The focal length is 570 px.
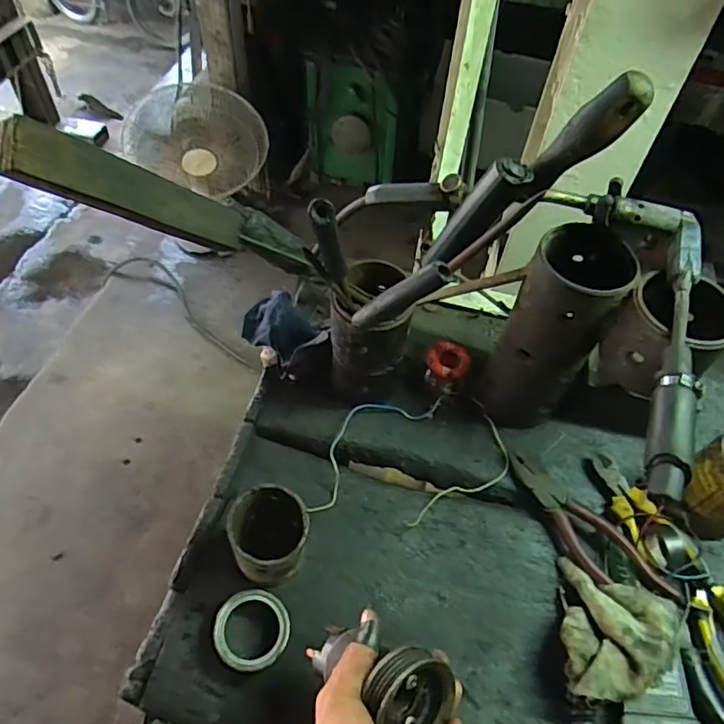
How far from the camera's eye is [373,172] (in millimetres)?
2200

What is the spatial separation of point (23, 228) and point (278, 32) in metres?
1.40

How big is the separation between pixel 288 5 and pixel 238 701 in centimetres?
218.8

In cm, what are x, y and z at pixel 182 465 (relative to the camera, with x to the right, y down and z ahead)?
(-53.6, 31.1, 169.6)

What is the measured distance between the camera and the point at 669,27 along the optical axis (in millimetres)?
593

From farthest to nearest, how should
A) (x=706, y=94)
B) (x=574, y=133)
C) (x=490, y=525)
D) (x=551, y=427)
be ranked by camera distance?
(x=706, y=94), (x=551, y=427), (x=490, y=525), (x=574, y=133)

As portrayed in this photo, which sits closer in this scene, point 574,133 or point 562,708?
point 574,133

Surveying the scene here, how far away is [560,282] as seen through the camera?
48.9cm

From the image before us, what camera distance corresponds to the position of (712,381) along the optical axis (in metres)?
0.73

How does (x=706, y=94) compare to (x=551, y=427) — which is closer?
(x=551, y=427)

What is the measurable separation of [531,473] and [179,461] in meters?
1.30

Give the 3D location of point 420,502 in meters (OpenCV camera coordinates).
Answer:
(0.063, 0.152, 0.612)

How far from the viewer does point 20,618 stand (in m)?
1.27

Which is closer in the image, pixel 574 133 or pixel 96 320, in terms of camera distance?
pixel 574 133

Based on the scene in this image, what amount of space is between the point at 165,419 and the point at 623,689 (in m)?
1.42

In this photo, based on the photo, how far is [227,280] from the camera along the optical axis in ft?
6.74

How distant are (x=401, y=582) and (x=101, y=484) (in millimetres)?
1151

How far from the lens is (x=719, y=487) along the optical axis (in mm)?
538

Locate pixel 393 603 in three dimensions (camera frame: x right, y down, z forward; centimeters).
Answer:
(3.1, 23.5, 55.3)

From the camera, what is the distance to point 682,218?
507 millimetres

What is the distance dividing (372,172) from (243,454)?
5.882 ft

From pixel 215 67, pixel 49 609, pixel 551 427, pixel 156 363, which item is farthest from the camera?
pixel 215 67

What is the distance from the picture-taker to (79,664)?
138.0 centimetres
